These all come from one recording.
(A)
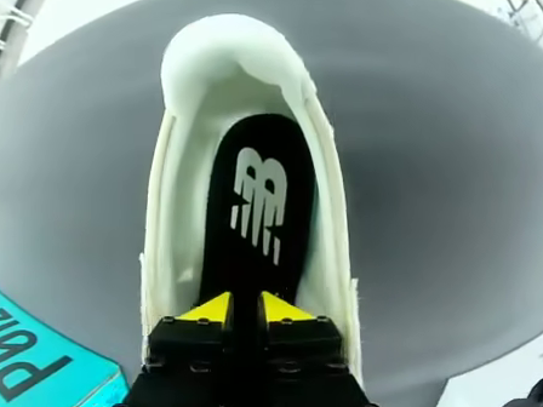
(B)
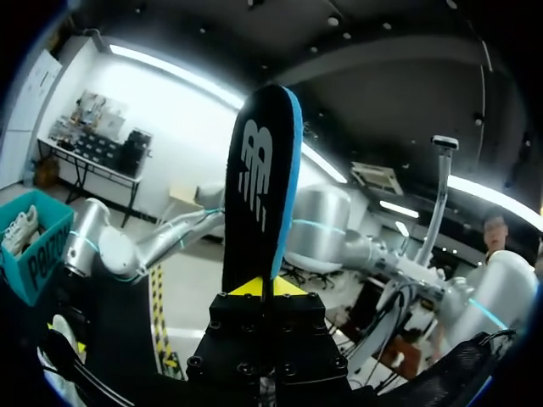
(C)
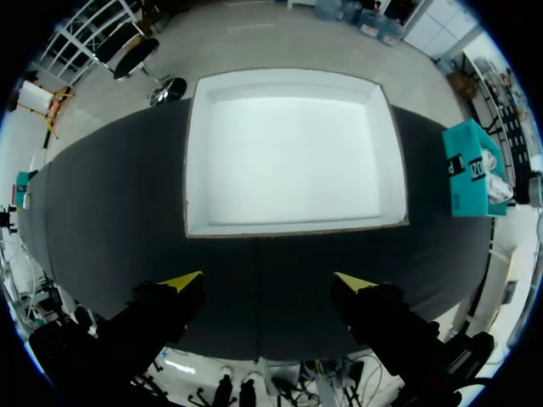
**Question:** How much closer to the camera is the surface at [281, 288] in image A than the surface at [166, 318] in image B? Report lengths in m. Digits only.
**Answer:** 0.992

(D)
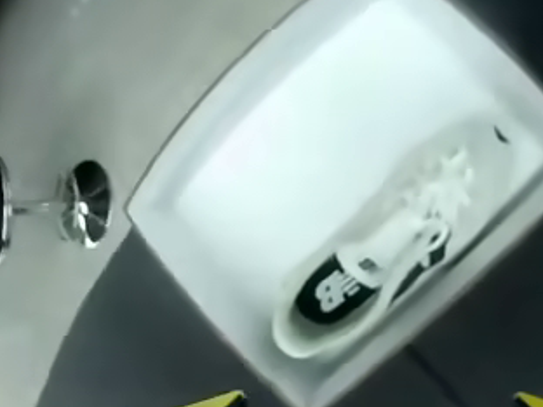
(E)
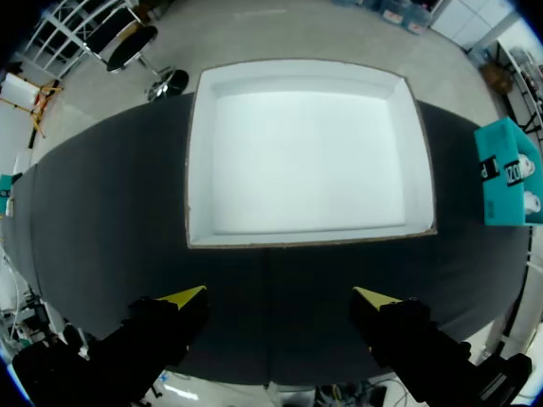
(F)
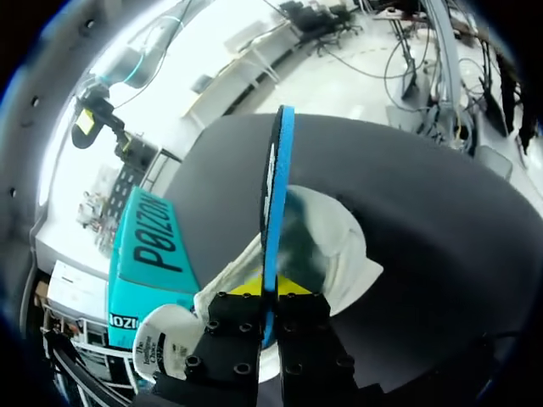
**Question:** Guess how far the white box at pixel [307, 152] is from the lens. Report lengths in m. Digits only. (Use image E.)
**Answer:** 0.353

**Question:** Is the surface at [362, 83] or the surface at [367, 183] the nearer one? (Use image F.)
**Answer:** surface at [367, 183]

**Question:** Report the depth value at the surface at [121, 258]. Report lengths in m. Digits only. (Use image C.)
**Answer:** 0.347

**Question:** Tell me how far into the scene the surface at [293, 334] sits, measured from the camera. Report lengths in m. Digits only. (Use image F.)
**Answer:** 0.060

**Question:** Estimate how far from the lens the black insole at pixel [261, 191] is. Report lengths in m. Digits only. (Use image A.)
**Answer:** 0.127

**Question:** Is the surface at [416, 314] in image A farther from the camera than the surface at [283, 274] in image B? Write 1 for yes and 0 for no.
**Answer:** 0

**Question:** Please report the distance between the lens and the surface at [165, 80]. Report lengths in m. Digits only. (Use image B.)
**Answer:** 1.998

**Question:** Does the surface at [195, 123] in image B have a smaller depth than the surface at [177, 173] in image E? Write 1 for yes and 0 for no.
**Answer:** 0

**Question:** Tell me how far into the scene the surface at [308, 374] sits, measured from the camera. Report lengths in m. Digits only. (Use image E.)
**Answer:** 0.324

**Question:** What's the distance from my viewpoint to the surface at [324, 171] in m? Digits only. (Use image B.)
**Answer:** 4.333

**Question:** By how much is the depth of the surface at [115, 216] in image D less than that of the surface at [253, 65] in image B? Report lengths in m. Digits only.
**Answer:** 0.914

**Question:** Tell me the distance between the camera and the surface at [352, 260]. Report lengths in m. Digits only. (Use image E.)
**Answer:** 0.337

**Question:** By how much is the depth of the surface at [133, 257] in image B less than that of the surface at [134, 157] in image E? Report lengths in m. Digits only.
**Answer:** 0.059

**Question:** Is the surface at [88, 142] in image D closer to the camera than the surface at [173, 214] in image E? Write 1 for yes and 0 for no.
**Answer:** 0

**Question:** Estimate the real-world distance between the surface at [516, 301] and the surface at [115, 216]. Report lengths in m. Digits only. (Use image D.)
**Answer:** 1.490

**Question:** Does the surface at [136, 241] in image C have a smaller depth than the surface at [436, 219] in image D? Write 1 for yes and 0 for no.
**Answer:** 0

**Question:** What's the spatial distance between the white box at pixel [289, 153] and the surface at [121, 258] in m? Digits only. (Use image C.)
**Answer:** 0.509

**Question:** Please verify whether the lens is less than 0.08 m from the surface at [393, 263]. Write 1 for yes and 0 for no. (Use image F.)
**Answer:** 0

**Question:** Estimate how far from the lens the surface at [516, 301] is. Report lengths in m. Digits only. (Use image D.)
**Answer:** 0.333

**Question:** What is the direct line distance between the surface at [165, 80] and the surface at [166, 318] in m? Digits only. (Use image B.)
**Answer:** 3.291

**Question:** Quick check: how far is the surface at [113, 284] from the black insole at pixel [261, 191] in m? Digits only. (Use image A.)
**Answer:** 0.169

